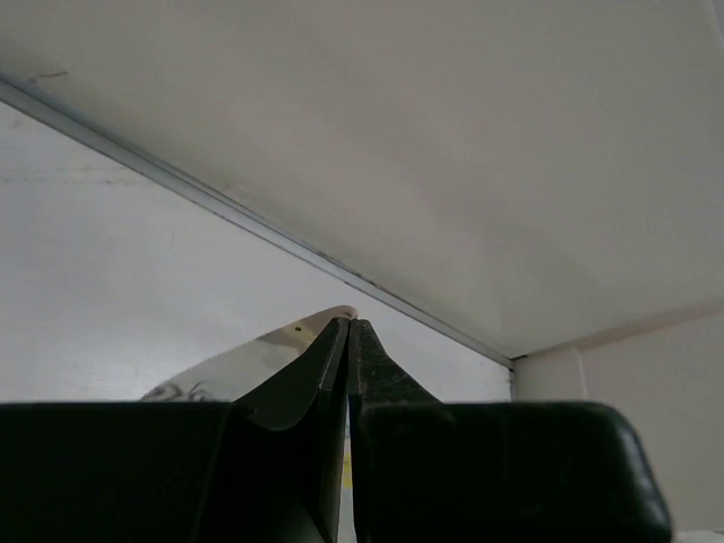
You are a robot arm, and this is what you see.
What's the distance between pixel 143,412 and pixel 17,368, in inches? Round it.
Around 19 inches, point to point.
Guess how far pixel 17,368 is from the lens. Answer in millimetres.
It's roughly 409 millimetres from the lens.
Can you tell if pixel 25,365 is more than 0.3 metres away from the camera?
Yes
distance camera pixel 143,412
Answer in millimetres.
Depth: 34 millimetres.
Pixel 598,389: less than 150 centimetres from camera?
Yes
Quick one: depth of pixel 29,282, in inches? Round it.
Somewhere near 17 inches.
